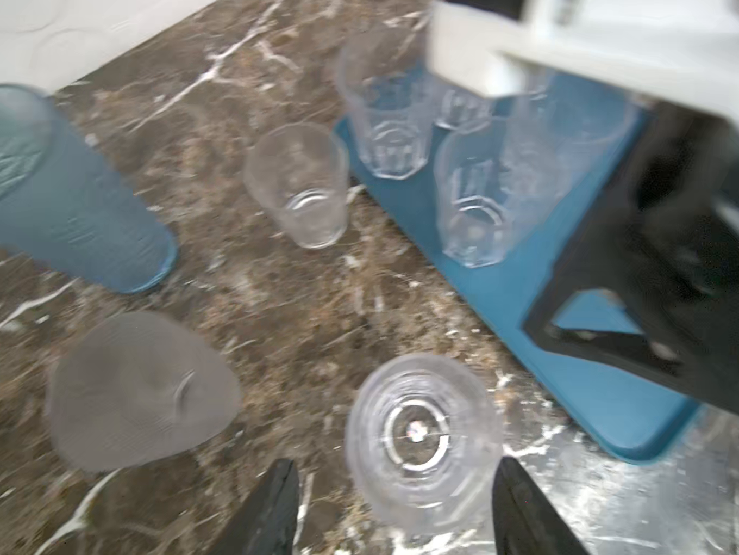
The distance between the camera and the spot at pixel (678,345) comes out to 9.1 cm.
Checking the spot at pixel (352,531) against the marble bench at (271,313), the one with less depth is the spot at pixel (352,531).
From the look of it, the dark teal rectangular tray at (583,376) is 27.8 cm from the camera.
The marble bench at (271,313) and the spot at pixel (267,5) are 36.4 cm apart.
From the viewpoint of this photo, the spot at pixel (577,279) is 10.7 cm away.
